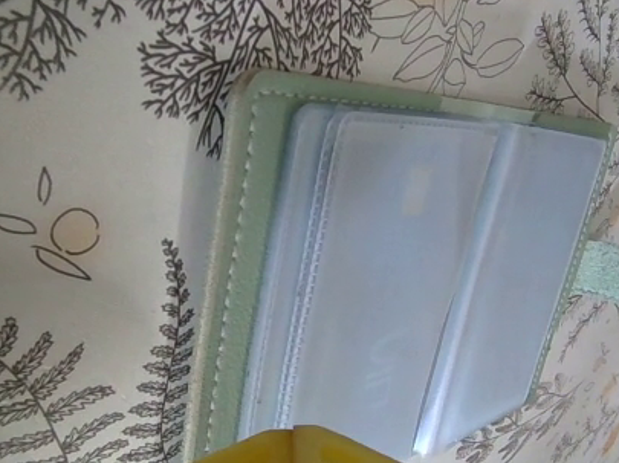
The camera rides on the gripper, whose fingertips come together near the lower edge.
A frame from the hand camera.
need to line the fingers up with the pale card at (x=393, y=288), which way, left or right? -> right
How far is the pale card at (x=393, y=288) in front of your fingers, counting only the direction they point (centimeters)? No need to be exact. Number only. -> 4
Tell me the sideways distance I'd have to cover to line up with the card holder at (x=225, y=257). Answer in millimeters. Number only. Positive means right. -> -12
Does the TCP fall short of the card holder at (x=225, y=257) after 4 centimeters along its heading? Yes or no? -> no
